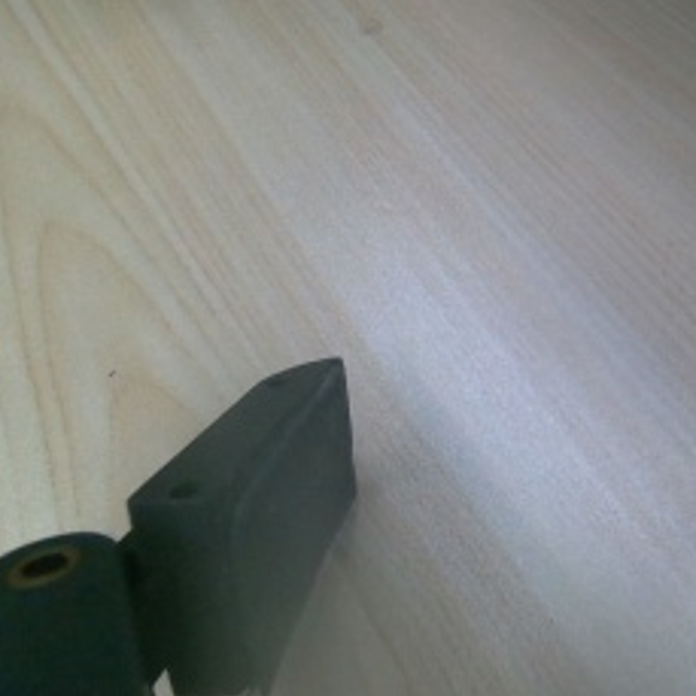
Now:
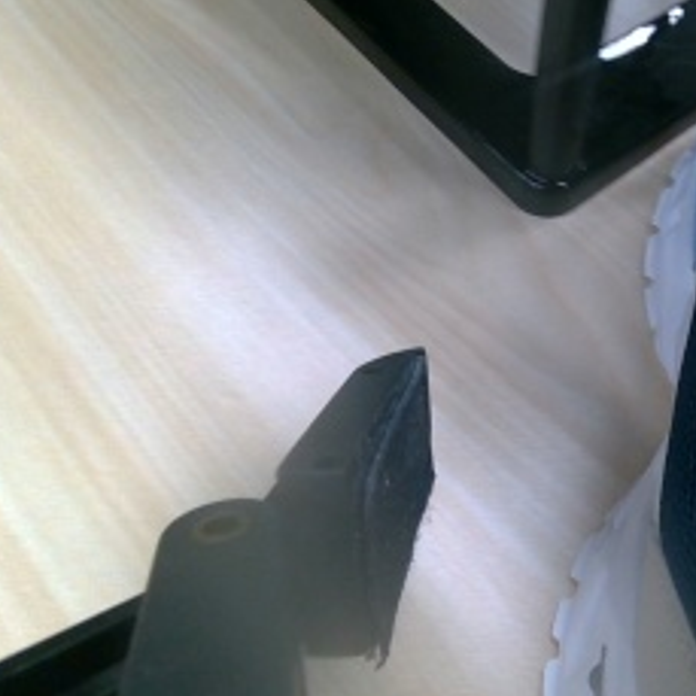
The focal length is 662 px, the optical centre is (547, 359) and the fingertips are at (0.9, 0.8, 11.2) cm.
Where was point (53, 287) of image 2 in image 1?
[536, 236]
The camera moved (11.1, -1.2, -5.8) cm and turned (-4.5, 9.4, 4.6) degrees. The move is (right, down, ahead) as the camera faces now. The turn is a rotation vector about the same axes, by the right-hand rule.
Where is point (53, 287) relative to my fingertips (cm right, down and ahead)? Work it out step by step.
In image 1: (536, 236)
Lens distortion: small
With the camera's turn undone = (536, 236) rotated by (4.5, -9.4, -4.6) degrees = (412, 184)
Parallax in x = 412 - 53 = 359 px
Pixels from centre = 412 - 547 = -135 px
Depth = (focal length · move right - pixels from centre · move ahead) / parallax = (662 · 11.1 - (-135) · (-5.8)) / 359 = (7348.2 - 783) / 359 = 6565.2 / 359 = 18.3 cm
Right of the camera = (x - centre x) · depth / focal length = (53 - 547) · 18.3 / 662 = -13.7 cm
Down from the camera = (y - centre y) · depth / focal length = (287 - 359) · 18.3 / 662 = -2.0 cm
Offset = (right, down, depth) - fingertips = (-13.7, -2.0, 18.3) - (0.9, 0.8, 11.2) = (-14.6, -2.8, 7.1) cm
Is that point where the fingertips would close? no
